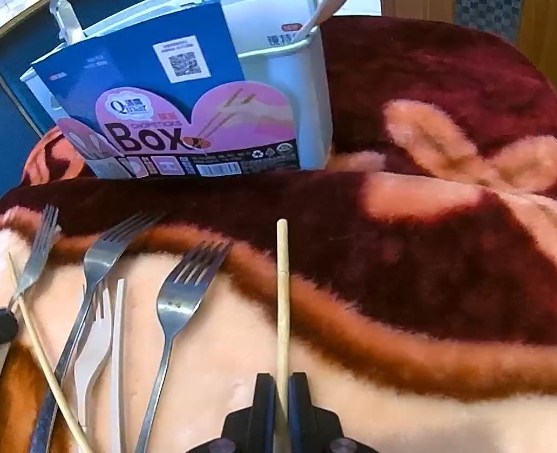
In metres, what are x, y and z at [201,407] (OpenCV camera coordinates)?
(-0.031, 0.070, 0.114)

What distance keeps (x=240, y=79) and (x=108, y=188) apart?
5.53 inches

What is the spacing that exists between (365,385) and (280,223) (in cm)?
8.4

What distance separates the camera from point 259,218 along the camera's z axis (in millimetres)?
169

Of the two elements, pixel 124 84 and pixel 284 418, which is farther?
pixel 124 84

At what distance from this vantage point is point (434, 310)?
121 mm

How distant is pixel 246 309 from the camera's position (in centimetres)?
13.8

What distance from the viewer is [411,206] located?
0.508ft

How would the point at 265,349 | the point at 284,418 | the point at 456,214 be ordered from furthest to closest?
1. the point at 456,214
2. the point at 265,349
3. the point at 284,418

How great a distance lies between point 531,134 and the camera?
0.596ft

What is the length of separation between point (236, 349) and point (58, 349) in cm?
10.9

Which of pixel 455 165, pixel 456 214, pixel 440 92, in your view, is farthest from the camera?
pixel 440 92

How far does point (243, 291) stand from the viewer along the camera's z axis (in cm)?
14.3

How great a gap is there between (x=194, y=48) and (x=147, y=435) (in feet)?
0.535

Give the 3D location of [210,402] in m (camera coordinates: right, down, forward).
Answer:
(-0.027, 0.068, 0.115)

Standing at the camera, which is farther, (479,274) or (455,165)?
(455,165)

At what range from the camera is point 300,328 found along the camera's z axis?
0.127 metres

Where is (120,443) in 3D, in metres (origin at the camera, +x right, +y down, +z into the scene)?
(-0.069, 0.087, 0.106)

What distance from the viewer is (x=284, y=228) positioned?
6.22 inches

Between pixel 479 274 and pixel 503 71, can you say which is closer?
pixel 479 274

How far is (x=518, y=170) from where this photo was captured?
0.176 metres

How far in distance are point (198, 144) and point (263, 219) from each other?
56 mm

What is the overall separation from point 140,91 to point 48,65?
0.063m
